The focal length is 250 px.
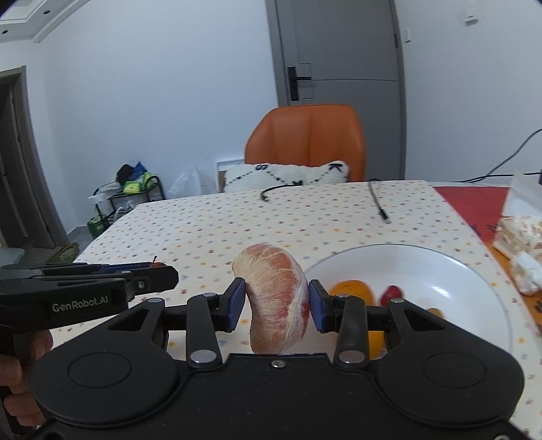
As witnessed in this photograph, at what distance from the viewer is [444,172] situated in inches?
44.47

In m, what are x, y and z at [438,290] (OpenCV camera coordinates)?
(0.163, 0.069, 0.214)

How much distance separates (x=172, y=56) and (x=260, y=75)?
2.221 ft

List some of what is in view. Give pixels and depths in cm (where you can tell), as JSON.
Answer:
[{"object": "orange fruit", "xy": [352, 291]}, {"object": "white bowl", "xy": [440, 267], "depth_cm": 22.2}, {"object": "peeled pomelo segment", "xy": [276, 298], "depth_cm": 12.2}]

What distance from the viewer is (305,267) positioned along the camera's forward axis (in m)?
0.307

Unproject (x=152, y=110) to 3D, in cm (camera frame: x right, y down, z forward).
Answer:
(-95.3, -85.4, 160.4)

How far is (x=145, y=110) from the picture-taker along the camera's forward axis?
160.1 centimetres

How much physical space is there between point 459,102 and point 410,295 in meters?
1.135

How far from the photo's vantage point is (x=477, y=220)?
13.58 inches

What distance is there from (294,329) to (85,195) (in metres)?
2.719

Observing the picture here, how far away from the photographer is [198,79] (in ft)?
4.905

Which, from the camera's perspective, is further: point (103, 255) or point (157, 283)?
point (103, 255)

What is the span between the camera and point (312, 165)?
3.103 feet

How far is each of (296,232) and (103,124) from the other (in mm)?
2149

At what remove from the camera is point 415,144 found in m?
1.438

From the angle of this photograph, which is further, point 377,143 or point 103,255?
point 377,143

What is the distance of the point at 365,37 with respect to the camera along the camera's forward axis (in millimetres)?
1272
